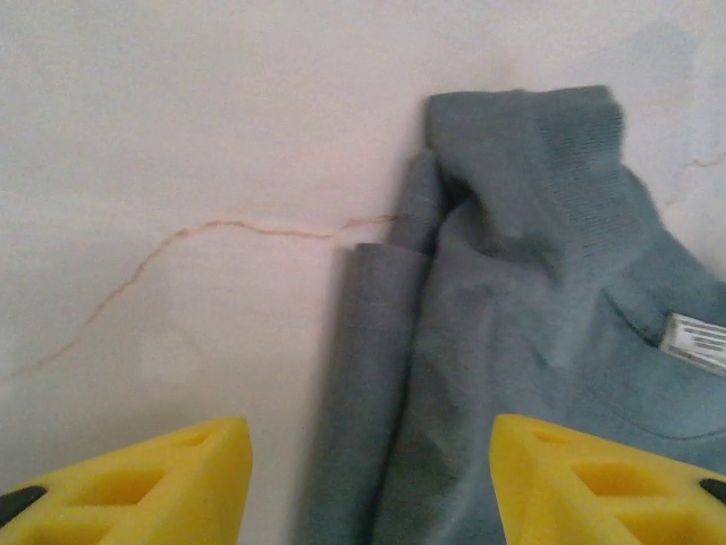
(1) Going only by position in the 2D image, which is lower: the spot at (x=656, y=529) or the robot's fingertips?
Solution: The spot at (x=656, y=529) is lower in the 2D image.
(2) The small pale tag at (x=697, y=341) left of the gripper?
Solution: no
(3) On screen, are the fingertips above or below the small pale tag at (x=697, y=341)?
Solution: The fingertips appear below the small pale tag at (x=697, y=341) in the frame.
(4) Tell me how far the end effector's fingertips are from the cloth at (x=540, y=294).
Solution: My estimate: 6.2 centimetres.
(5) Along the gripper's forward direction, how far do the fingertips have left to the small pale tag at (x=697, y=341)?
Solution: 6.5 centimetres forward.
